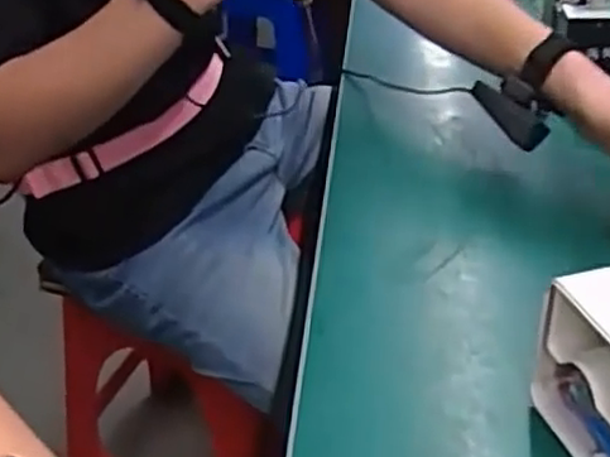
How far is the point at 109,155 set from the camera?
0.927m

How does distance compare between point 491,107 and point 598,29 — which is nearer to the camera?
point 491,107

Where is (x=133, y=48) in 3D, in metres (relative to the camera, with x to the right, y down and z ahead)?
(-0.138, -0.145, 0.671)

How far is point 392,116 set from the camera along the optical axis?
0.870 m

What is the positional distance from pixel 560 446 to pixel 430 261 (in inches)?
7.44

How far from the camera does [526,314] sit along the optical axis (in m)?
0.577

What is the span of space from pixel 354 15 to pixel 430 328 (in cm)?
42.0

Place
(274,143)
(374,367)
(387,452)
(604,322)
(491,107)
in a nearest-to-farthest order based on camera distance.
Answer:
(604,322) → (387,452) → (374,367) → (491,107) → (274,143)

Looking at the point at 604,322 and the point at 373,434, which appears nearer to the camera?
the point at 604,322

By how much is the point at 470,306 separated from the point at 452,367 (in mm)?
65

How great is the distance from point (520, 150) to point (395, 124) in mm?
166

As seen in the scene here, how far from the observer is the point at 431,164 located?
2.623 feet

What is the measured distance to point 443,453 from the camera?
0.497 m

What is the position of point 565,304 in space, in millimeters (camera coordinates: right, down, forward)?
(142, 41, 465)

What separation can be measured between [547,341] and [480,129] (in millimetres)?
358

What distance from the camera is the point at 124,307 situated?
3.065 feet

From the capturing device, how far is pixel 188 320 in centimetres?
88.8

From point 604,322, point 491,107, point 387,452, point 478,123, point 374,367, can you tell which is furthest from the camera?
point 478,123

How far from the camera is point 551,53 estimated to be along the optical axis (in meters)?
0.683

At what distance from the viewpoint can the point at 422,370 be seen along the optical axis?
54.9 centimetres

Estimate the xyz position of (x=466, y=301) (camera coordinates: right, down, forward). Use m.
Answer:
(0.115, 0.051, 0.604)

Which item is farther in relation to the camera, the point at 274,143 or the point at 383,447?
the point at 274,143
